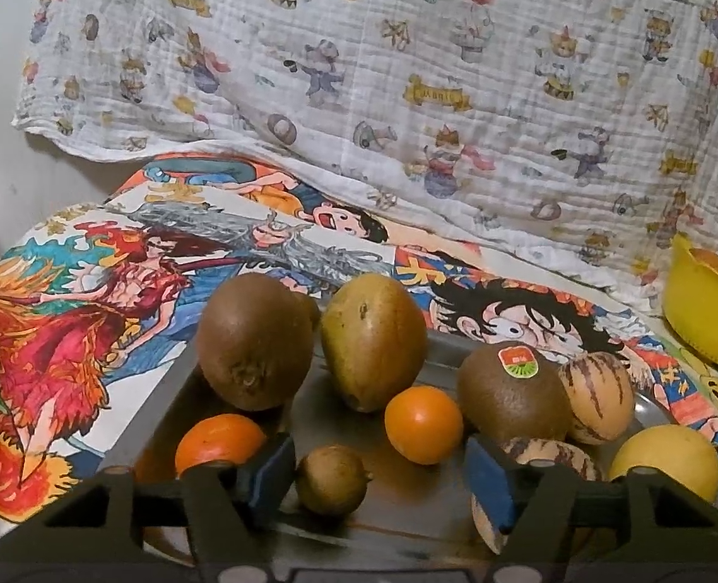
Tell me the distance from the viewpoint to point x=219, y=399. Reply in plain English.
It's roughly 19.9 centimetres from the lens.
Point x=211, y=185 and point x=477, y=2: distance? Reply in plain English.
About 34.1 centimetres.
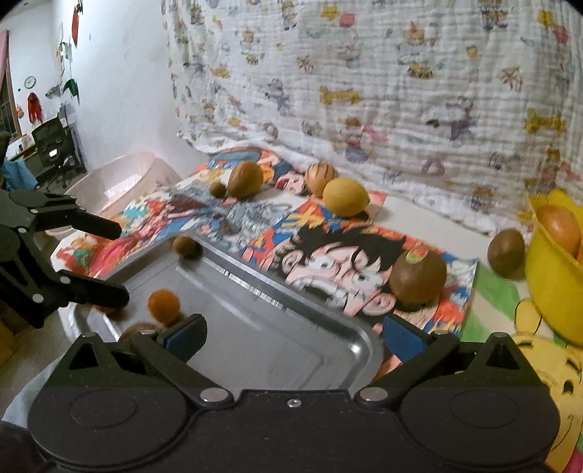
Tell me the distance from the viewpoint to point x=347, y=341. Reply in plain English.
It's roughly 22.8 centimetres from the lens.
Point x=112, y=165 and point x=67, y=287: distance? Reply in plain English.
About 122.3 centimetres.
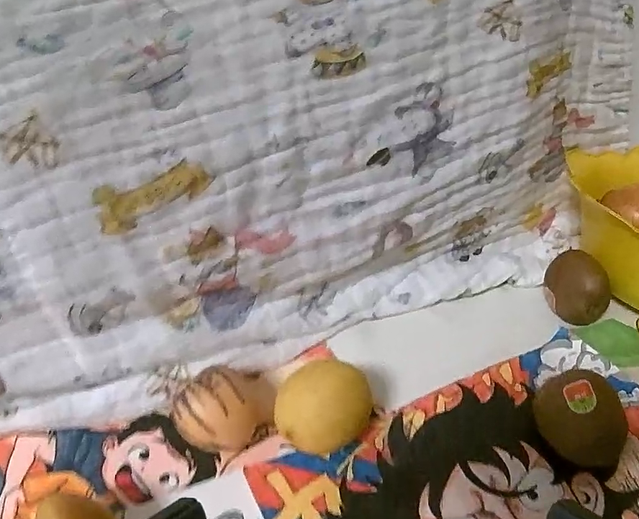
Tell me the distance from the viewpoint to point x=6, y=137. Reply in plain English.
It's roughly 25.1 centimetres from the lens.
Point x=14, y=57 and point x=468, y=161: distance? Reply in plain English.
About 31.6 centimetres.
